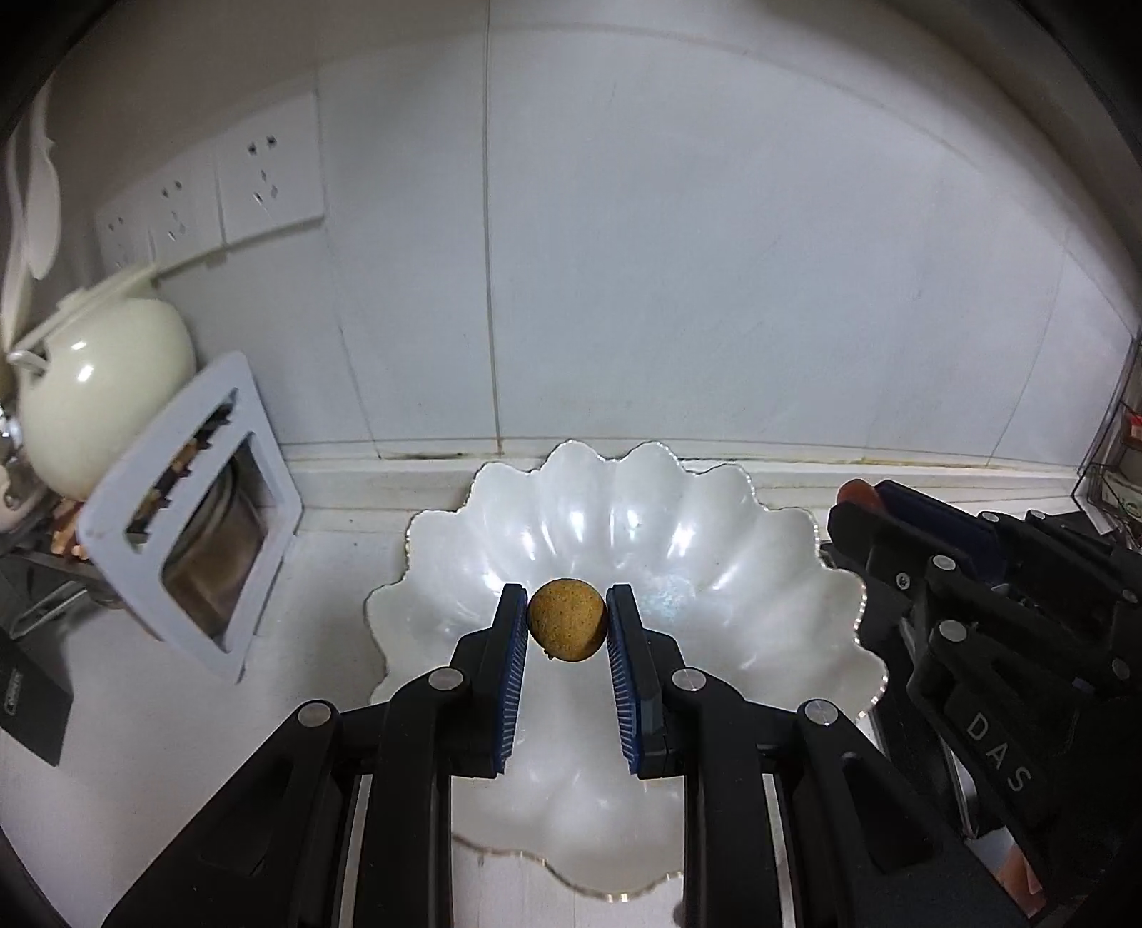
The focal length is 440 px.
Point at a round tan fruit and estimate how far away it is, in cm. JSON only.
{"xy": [568, 619], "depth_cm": 10.8}
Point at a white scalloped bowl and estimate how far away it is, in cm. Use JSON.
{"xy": [750, 572], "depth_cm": 28.9}
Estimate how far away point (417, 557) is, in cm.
24.4
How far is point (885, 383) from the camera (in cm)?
30.3
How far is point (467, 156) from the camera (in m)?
0.20
